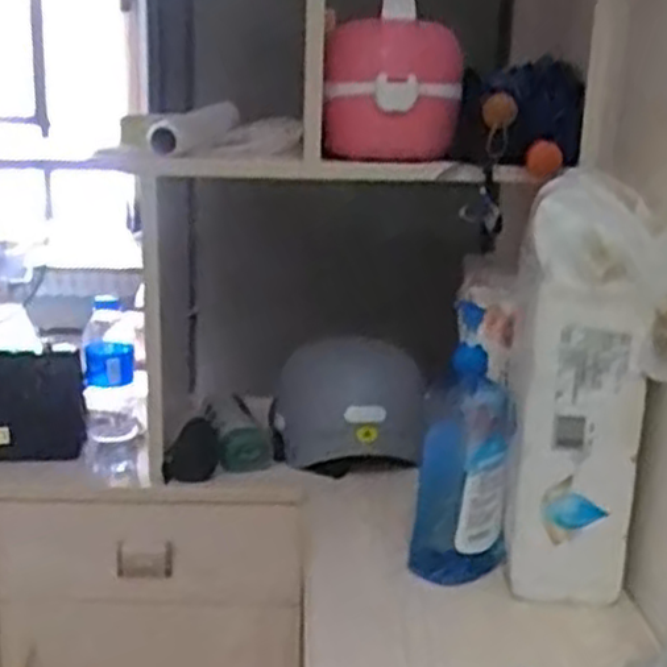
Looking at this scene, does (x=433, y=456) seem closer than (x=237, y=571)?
Yes

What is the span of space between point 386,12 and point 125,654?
0.871 meters

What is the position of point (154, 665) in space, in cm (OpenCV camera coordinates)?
(-23.8, 44.2, 125.9)

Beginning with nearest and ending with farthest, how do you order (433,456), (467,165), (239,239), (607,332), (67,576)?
(607,332), (433,456), (467,165), (67,576), (239,239)

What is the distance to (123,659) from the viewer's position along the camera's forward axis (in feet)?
4.128

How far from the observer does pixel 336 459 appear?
1242mm

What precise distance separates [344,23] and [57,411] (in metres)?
0.607

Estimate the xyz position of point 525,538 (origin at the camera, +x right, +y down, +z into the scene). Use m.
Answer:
(0.187, 0.200, 0.937)

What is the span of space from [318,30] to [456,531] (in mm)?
564

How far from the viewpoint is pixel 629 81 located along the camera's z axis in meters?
1.043

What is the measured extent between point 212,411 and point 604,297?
706 mm

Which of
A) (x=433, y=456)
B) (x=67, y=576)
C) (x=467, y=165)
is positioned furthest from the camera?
(x=67, y=576)

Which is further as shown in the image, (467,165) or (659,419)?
(467,165)

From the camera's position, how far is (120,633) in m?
1.249

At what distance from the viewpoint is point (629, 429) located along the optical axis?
0.892m

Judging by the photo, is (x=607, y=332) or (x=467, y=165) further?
(x=467, y=165)

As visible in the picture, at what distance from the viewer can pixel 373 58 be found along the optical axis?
1.125 metres

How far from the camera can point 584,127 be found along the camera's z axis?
43.49 inches

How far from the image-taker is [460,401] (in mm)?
970

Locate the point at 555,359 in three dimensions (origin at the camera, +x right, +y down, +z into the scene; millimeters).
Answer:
(204, 24, 888)

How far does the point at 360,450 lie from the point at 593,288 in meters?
0.457

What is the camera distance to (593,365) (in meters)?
0.886

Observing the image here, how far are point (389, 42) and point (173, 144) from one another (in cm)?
27.4
